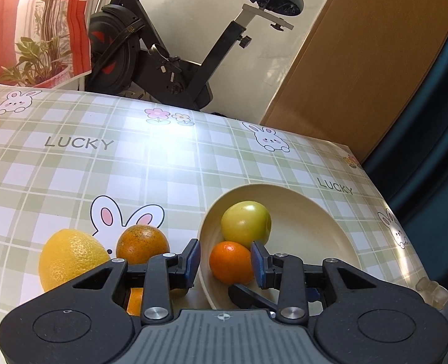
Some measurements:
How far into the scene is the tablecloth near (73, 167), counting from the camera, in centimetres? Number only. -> 21.6
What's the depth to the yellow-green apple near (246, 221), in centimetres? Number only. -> 19.4
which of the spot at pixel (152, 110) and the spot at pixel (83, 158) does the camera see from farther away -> spot at pixel (152, 110)
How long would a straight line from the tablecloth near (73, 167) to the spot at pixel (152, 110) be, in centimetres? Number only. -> 17.1
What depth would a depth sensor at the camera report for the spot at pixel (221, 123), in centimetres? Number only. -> 38.9
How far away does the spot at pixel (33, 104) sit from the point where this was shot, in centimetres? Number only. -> 25.7
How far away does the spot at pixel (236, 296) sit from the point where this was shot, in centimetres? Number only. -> 16.1
